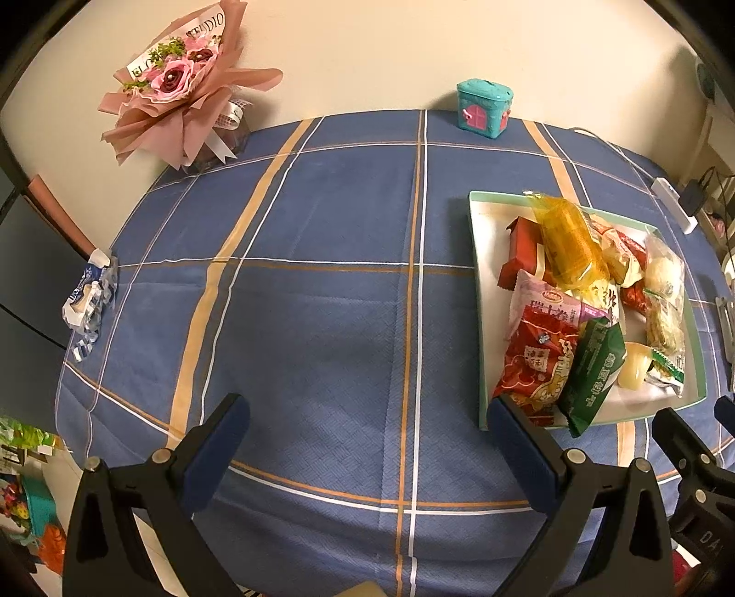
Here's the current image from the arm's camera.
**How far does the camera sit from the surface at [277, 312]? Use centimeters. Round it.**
Looks like 26 cm.

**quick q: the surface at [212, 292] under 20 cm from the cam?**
no

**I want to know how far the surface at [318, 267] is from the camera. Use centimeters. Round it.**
Approximately 28 cm.

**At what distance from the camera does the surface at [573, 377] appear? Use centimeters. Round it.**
It's about 16 cm away.

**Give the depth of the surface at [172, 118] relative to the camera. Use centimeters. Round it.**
Maybe 28 cm.

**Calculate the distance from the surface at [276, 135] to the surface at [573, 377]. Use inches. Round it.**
I'd say 23 in.

